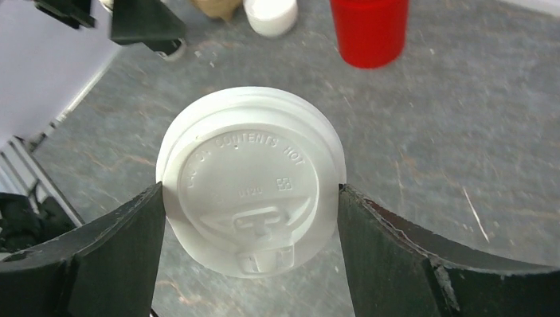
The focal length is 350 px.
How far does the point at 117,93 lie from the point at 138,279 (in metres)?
0.681

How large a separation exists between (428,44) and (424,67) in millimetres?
42

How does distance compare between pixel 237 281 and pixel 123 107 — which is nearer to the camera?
pixel 237 281

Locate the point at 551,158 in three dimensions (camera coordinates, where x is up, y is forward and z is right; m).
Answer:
(0.000, 0.452, 0.338)

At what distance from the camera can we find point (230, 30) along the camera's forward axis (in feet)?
2.198

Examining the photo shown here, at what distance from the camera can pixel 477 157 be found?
47.5cm

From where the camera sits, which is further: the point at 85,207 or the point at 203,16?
the point at 203,16

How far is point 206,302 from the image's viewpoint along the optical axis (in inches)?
19.63

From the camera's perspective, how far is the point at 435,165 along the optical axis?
1.589 feet

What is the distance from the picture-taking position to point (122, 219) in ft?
0.320

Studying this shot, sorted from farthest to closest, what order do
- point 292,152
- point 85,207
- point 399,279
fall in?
1. point 85,207
2. point 292,152
3. point 399,279

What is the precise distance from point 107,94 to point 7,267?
73.3cm

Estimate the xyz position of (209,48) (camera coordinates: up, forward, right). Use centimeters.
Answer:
(21.7, 66.8, -14.0)

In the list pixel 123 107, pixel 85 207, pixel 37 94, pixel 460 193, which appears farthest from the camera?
pixel 37 94

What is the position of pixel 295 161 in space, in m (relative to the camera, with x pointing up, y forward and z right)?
(-0.001, 0.141, 0.006)

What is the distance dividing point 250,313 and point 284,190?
0.390 m

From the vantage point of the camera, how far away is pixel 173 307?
50.8cm

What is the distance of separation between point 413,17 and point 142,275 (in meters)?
0.597

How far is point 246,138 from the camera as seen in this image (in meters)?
0.135

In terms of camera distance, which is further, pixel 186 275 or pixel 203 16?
pixel 203 16

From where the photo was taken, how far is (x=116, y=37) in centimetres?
31.8

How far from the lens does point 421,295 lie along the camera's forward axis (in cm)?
7.5

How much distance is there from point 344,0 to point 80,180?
565 mm
